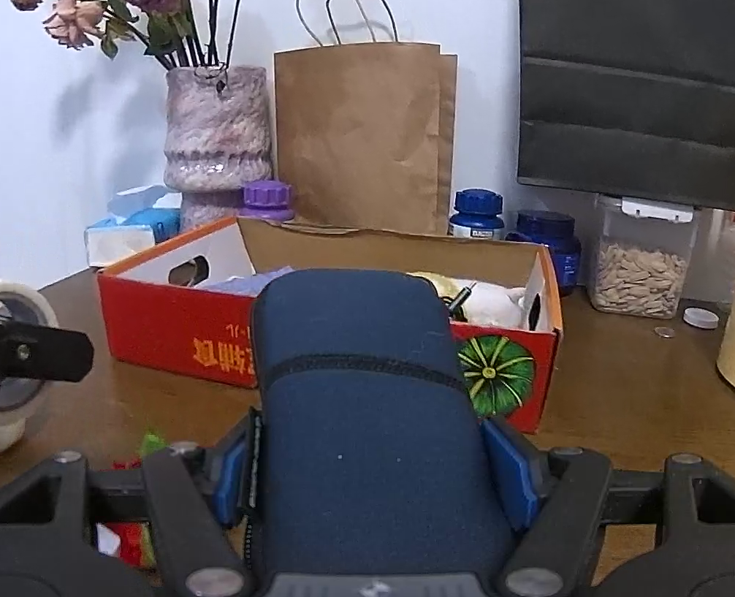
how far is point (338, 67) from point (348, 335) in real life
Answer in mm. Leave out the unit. 496
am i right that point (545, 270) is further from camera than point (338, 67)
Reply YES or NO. NO
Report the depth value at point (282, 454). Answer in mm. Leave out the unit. 116
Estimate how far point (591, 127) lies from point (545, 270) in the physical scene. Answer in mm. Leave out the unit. 163
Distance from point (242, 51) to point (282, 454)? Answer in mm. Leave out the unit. 669
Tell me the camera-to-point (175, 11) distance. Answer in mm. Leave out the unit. 497
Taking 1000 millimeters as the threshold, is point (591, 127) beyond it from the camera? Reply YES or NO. NO
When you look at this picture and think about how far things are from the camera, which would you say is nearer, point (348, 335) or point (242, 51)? point (348, 335)
